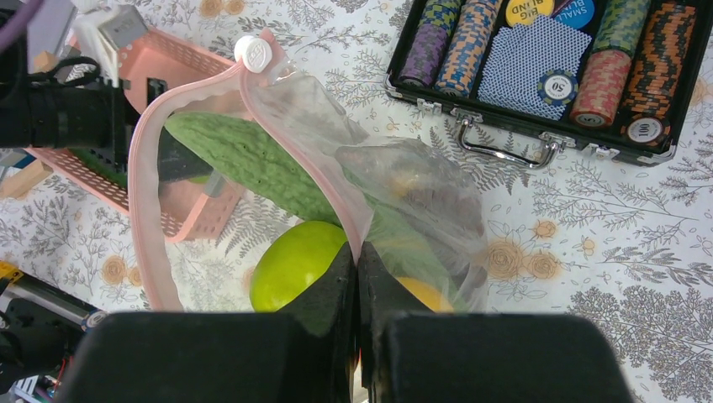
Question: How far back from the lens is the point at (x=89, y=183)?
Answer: Along the camera's viewing axis, the point at (x=89, y=183) is 44.4 cm out.

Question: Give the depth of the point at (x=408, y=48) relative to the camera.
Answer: The distance from the camera to the point at (x=408, y=48) is 42.1 cm.

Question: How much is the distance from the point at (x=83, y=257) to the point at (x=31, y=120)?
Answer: The 3D distance between the point at (x=83, y=257) and the point at (x=31, y=120) comes to 28.1 cm.

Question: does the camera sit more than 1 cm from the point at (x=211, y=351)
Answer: Yes

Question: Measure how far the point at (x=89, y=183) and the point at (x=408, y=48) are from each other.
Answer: The point at (x=89, y=183) and the point at (x=408, y=48) are 42.0 cm apart.

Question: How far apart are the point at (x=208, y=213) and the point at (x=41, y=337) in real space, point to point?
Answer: The point at (x=208, y=213) and the point at (x=41, y=337) are 28.0 cm apart.

